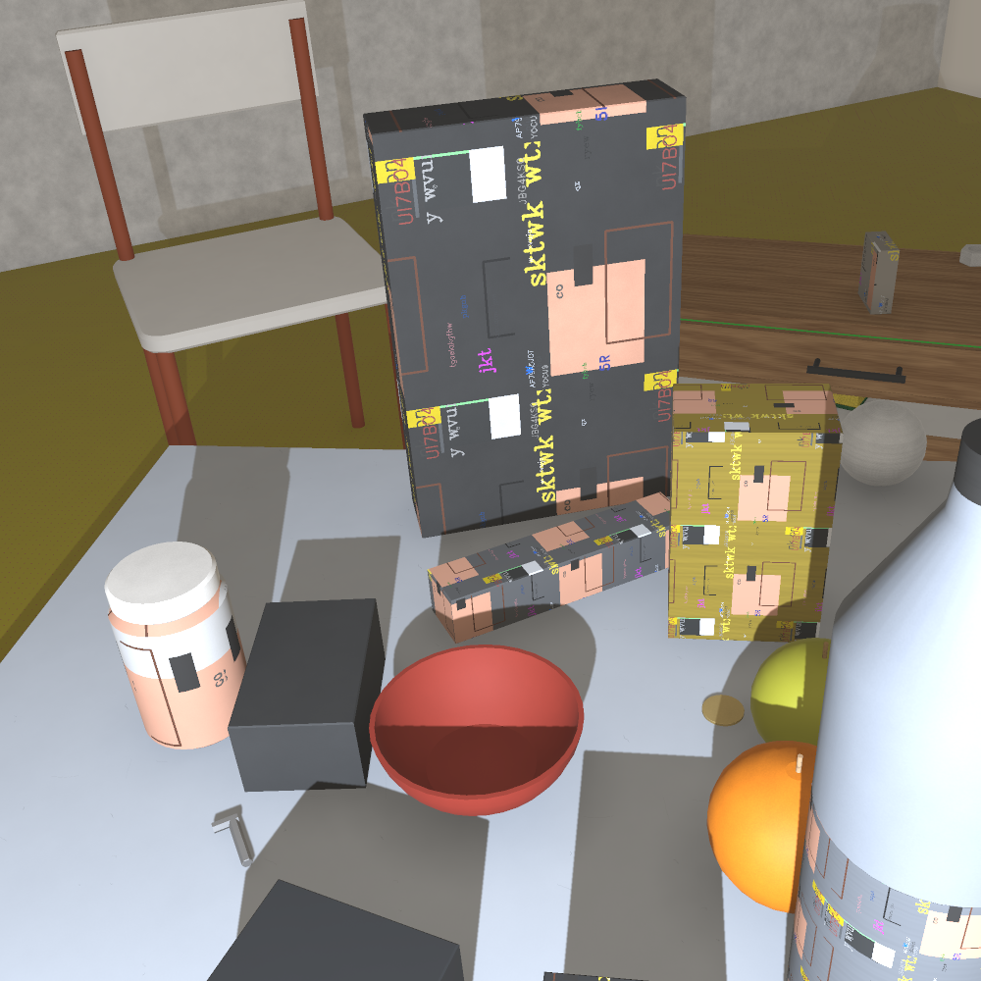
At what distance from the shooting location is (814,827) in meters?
0.407

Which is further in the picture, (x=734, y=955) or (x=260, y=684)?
(x=260, y=684)

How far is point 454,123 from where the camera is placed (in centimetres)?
68.1

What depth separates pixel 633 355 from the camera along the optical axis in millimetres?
790

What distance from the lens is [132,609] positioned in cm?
60.5

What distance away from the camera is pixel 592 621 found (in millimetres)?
742

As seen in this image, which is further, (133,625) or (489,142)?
(489,142)

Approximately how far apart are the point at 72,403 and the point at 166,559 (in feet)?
6.780

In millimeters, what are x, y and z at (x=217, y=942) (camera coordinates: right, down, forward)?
(-139, 229, 552)

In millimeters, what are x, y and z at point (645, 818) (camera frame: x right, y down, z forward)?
(86, 181, 599)

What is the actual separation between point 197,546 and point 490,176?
0.298 m

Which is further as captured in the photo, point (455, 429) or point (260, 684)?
point (455, 429)

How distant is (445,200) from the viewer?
2.307ft

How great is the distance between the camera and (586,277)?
75.1 centimetres

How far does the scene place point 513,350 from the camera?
0.769 metres

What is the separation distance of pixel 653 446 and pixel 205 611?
14.69 inches

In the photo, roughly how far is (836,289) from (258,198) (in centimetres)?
239.9

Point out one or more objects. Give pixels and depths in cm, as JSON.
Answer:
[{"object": "coin", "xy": [723, 710], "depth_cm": 66.1}, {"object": "hex key", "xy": [236, 837], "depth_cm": 60.1}]
